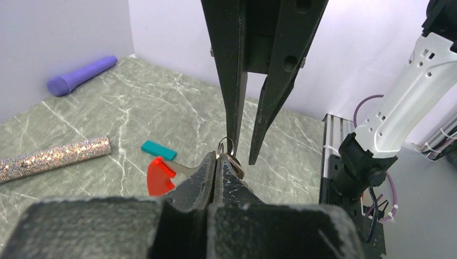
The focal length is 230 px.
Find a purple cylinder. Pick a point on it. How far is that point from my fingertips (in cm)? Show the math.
Where the fingertips would meet: pixel (218, 158), depth ~ 14.9 cm
Purple cylinder: pixel (64, 83), depth ~ 59.1 cm
Forward = object depth - fingertip depth = 59.1 - 14.9 = 44.2 cm
Right of the fingertips ~ -41.4 cm
Down from the fingertips ~ -13.9 cm
Straight-line distance = sqrt(forward**2 + right**2 + down**2) = sqrt(44.2**2 + (-41.4)**2 + (-13.9)**2) = 62.1 cm
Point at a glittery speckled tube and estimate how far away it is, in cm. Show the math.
Location: (30, 164)
Edge pixels: (51, 148), (56, 168)
Size in the image = sqrt((56 - 51)**2 + (168 - 148)**2) = 21 px
True size ~ 3.8 cm
Distance = focal length * true size / size in the image = 230 * 3.8 / 21 = 41.6 cm
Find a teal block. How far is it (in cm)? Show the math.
Location: (151, 148)
Edge pixels: (142, 144), (175, 157)
Size in the image = sqrt((175 - 142)**2 + (157 - 144)**2) = 35 px
True size ~ 8.0 cm
Distance = focal length * true size / size in the image = 230 * 8.0 / 35 = 52.6 cm
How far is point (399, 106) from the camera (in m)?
0.344
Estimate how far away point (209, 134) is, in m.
0.588
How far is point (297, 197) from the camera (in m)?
0.489
